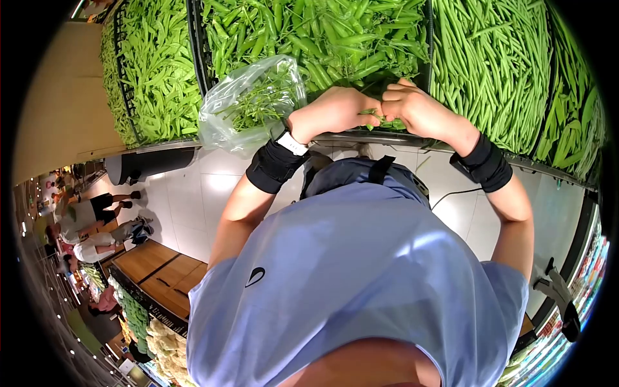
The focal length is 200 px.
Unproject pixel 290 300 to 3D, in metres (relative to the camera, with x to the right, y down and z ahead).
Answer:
(-0.021, 0.103, 0.162)

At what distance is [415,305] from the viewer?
136 millimetres

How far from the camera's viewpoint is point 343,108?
26.4 cm

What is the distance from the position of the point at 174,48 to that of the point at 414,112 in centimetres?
60.3

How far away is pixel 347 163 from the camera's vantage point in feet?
1.403

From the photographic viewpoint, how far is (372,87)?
0.354 metres

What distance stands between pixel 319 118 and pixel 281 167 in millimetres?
92

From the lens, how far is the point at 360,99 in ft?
0.858

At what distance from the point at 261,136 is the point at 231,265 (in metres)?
0.213

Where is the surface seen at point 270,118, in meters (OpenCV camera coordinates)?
(-0.085, -0.139, 0.366)

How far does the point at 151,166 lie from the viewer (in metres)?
1.171

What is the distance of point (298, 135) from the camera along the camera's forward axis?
0.273 meters

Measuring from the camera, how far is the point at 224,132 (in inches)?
11.81

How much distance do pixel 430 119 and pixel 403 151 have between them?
1.072 meters

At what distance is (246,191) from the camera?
12.09 inches

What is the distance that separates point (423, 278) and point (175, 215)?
249.7cm

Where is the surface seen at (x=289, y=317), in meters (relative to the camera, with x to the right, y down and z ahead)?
(-0.022, 0.115, 0.150)
